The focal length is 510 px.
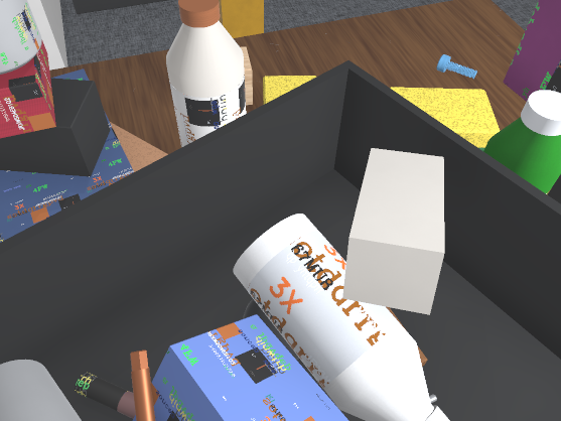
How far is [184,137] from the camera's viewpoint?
1.513 feet

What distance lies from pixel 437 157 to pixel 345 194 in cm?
14.4

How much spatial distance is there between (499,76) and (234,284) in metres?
0.403

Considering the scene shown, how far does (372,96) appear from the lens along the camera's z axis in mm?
398

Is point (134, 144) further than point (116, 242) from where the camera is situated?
Yes

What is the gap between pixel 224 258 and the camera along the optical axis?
43.1 cm

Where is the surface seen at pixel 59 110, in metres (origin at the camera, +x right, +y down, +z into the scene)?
(-0.176, -0.080, 0.408)

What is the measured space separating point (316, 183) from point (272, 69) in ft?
0.595

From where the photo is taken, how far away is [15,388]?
0.282 m

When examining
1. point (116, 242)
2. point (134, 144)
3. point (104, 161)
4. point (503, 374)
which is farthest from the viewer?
point (134, 144)

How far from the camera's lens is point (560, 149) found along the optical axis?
34.3cm

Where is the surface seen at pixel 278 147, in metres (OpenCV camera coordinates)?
(-0.002, -0.050, 0.409)

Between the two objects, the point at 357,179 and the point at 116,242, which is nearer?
the point at 116,242

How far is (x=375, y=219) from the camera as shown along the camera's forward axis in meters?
0.281

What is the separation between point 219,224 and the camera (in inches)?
16.65

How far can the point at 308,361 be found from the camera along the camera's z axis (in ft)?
0.973

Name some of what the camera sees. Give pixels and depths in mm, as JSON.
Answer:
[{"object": "bottle", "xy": [204, 69], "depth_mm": 397}, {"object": "bolt", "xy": [454, 66], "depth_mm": 582}, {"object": "block", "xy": [397, 232], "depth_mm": 271}]

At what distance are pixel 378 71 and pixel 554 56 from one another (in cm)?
18.1
